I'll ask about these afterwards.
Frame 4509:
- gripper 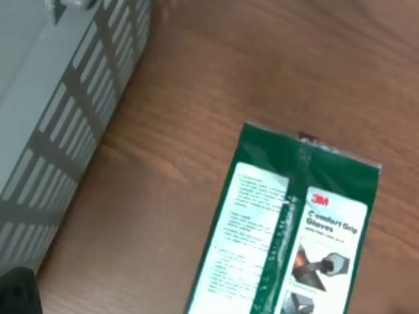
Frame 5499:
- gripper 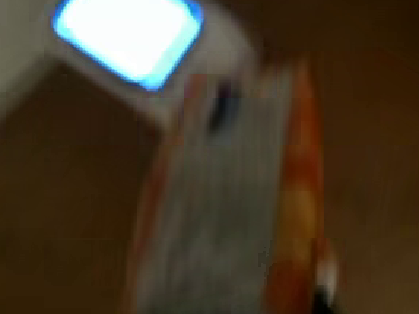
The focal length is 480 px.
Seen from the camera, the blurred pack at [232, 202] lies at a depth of 0.07m.
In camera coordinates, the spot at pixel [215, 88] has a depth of 0.08m.
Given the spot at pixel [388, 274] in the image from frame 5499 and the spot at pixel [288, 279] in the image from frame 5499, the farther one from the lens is the spot at pixel [388, 274] in the image from frame 5499.
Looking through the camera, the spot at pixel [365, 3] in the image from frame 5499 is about 0.37m away.
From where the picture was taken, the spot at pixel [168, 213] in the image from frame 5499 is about 0.07m away.
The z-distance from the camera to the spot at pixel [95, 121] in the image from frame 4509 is 0.35m.
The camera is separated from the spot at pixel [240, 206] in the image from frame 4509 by 0.44m.
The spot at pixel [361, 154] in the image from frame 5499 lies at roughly 0.35m from the camera.
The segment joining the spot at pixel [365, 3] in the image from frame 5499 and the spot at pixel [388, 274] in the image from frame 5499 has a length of 0.21m.
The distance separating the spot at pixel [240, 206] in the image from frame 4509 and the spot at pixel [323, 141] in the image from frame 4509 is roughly 0.11m.
